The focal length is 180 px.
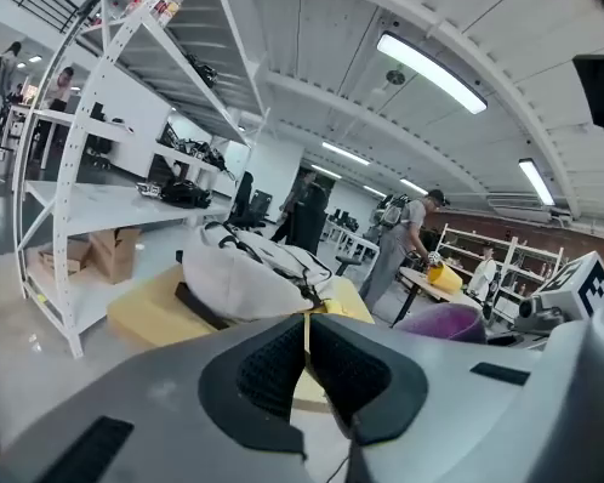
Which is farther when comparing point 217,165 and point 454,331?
point 217,165

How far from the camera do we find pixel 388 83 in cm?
157.0

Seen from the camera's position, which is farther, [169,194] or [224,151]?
[224,151]

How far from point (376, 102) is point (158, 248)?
3.418 meters

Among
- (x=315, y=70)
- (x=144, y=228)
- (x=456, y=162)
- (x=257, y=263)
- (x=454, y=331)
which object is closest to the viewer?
(x=454, y=331)

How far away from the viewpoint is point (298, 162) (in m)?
5.402

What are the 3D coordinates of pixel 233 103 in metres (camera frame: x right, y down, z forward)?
(-0.860, -1.693, 1.837)

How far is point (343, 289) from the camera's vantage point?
0.729 meters

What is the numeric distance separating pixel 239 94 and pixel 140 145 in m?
1.508

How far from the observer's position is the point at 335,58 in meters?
1.671

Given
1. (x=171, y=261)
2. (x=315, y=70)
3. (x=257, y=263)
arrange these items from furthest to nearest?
(x=315, y=70) → (x=171, y=261) → (x=257, y=263)

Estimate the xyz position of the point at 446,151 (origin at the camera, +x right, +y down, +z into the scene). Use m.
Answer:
(2.653, -1.600, 2.580)

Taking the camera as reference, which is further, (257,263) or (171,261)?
(171,261)

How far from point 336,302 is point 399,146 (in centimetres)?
396.5

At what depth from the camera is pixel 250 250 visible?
43.9cm

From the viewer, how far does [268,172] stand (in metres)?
5.522

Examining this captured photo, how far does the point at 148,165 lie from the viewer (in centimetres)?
294.9

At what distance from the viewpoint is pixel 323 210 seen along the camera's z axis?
4.127 feet

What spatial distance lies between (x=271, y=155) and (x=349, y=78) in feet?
12.611

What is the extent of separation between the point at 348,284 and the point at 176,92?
167.3cm

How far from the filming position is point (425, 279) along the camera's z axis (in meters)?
1.776

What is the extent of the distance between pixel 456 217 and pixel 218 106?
5.812 meters

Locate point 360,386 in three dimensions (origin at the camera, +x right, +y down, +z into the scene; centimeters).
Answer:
(2.5, 6.3, 6.7)
